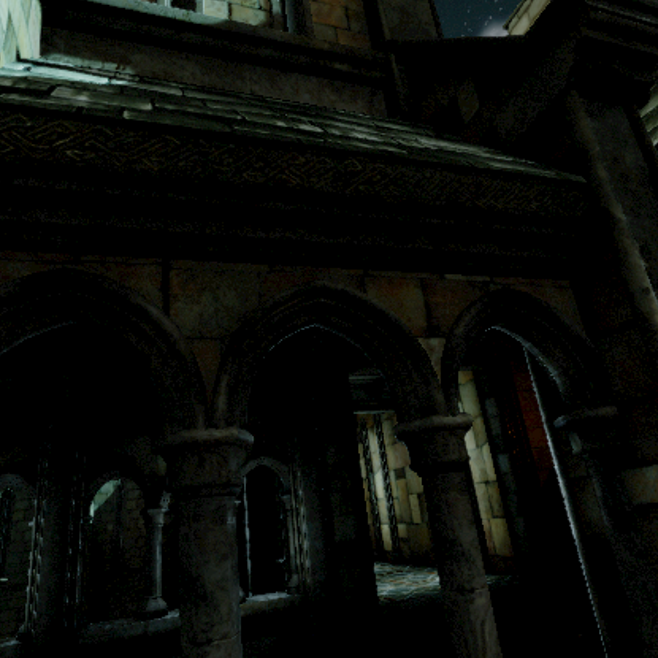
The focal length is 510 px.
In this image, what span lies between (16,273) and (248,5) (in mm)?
3722

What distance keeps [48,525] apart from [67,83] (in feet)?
18.0

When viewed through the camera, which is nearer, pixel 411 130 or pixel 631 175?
pixel 631 175

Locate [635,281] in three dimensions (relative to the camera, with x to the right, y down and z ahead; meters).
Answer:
(1.36, -0.21, 2.26)

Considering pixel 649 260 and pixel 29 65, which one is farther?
pixel 29 65

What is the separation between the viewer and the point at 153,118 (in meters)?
1.84

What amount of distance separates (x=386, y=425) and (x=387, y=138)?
11.4m

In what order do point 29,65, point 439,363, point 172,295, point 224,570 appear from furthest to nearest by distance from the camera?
point 29,65 → point 439,363 → point 172,295 → point 224,570

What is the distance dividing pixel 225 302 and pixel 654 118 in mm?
3487

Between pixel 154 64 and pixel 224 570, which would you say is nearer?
pixel 224 570

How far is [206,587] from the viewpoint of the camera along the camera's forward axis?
1663 mm

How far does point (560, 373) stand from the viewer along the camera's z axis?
8.41 feet

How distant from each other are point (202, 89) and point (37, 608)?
5.80m

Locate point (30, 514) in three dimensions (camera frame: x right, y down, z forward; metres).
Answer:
(-9.17, 5.69, 15.74)

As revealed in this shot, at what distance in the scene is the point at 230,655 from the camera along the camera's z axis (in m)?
1.62

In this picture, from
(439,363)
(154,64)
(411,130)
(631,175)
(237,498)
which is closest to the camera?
(439,363)

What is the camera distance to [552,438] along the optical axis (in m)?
2.72

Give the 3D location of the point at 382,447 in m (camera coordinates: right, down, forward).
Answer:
(1.42, 3.12, 13.53)

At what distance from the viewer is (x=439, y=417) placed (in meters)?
2.07

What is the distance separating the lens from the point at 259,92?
3.98m

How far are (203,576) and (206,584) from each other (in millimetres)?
26

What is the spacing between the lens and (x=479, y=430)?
9766 mm

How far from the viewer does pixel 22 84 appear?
2041mm
